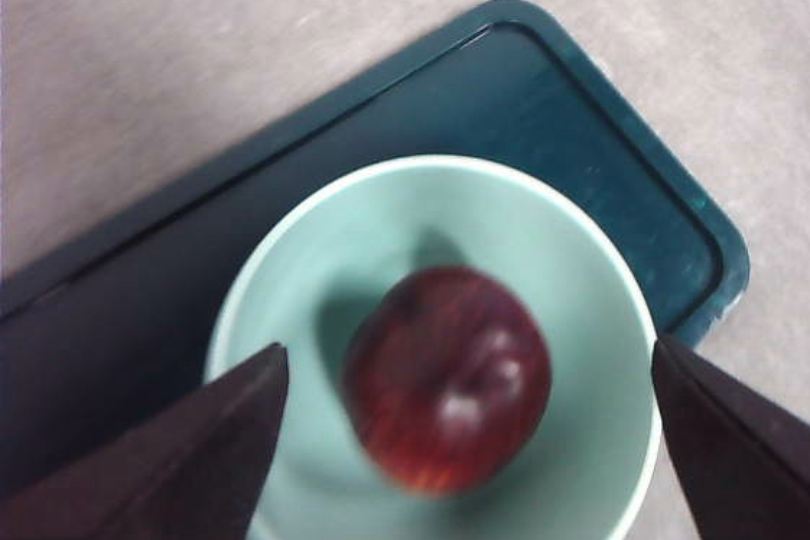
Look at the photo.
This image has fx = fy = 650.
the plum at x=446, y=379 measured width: 6 cm
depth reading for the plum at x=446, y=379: 17 cm
